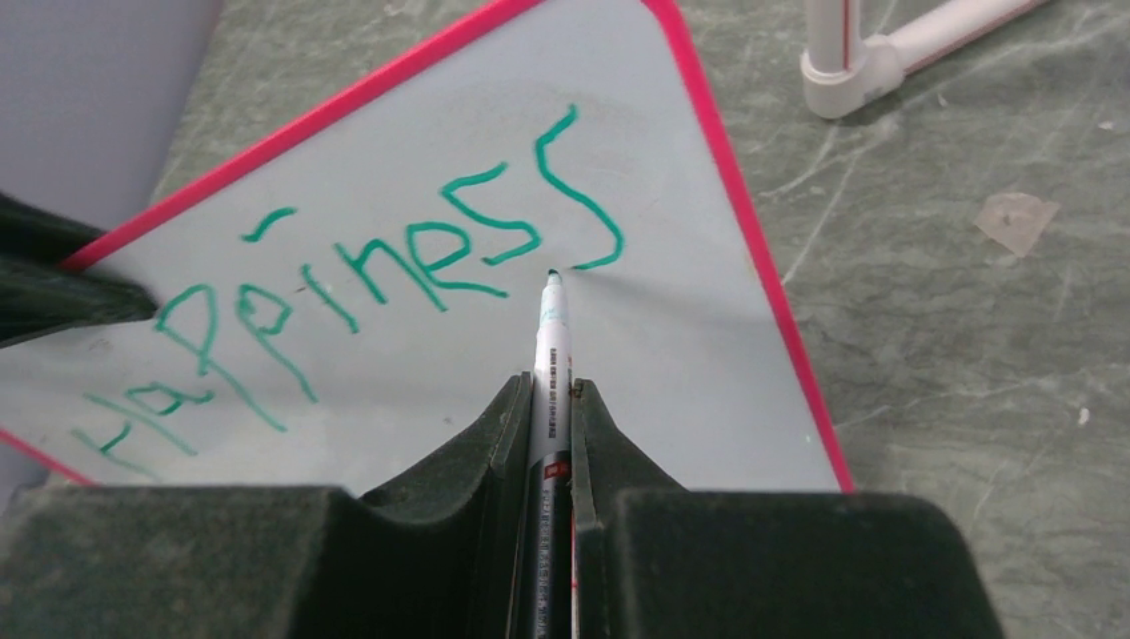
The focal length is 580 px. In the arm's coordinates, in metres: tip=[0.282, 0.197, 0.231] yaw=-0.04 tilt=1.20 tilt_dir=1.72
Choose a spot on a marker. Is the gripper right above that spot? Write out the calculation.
Marker: pixel (547, 531)
Where the gripper would land: (660, 425)
Error right in the image: about 0.019 m, ignoring height (the point only appears left of the landing spot because of the viewpoint)
Error up in the image: about -0.032 m
Image right, in the arm's axes = (cos(yaw), sin(yaw)) = (cos(-0.04), sin(-0.04)) = (0.999, -0.040)
Image up, in the arm's axes = (-sin(yaw), cos(yaw)) = (0.040, 0.999)
Move = error right * image right + error up * image up = 0.019 * (0.999, -0.040) + (-0.032) * (0.040, 0.999) = (0.018, -0.033) m
Goal = tip + move = (0.282, 0.197) + (0.018, -0.033) = (0.300, 0.164) m
Distance to move = sqrt(0.018^2 + (-0.033)^2) = 0.038 m
Lined up (within 0.02 m)? 0.038 >= 0.02, so no
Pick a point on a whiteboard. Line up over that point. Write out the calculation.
Whiteboard: pixel (520, 156)
Where the gripper would land: (660, 425)
Error right in the image: about -0.010 m
Error up in the image: about 0.068 m
Image right, in the arm's axes = (cos(yaw), sin(yaw)) = (cos(-0.04), sin(-0.04)) = (0.999, -0.040)
Image up, in the arm's axes = (-sin(yaw), cos(yaw)) = (0.040, 0.999)
Move = error right * image right + error up * image up = -0.010 * (0.999, -0.040) + 0.068 * (0.040, 0.999) = (-0.007, 0.068) m
Goal = tip + move = (0.282, 0.197) + (-0.007, 0.068) = (0.275, 0.265) m
Distance to move = sqrt((-0.007)^2 + 0.068^2) = 0.068 m
Already lined up (within 0.02 m)? 0.068 >= 0.02, so no
